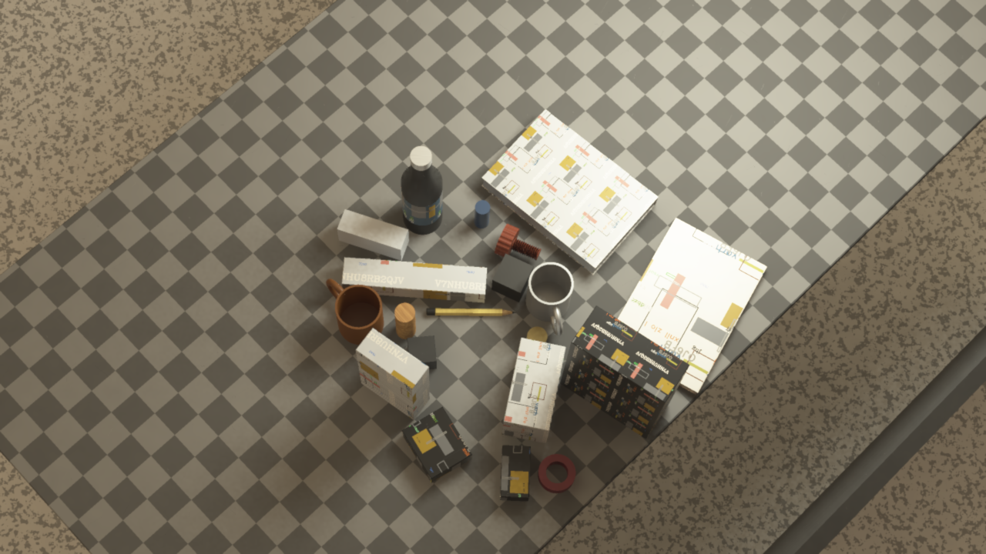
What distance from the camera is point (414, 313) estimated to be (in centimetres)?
227.7

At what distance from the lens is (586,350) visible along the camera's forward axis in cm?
213.5

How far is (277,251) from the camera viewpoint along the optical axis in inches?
94.14

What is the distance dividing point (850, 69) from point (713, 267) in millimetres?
414

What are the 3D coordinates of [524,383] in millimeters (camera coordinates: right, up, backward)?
(44, -151, -2254)

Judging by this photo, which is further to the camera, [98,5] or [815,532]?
[98,5]

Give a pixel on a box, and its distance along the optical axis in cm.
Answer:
[515, 473], 226.4 cm

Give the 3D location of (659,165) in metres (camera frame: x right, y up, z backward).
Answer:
(0.257, 0.172, -2.456)

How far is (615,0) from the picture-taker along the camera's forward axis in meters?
2.548

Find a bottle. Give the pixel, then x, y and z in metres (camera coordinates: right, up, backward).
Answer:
(421, 193), at (-0.101, 0.119, -2.264)

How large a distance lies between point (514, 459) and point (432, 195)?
395 mm

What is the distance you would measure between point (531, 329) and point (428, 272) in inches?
6.81

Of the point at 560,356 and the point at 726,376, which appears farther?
the point at 726,376

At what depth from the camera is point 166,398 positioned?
2.312 m

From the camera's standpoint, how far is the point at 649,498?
2.982 metres

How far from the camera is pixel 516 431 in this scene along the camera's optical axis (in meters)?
2.272

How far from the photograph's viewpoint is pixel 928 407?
6.902ft

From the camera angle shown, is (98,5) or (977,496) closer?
(977,496)

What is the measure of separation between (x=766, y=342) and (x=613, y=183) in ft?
2.659
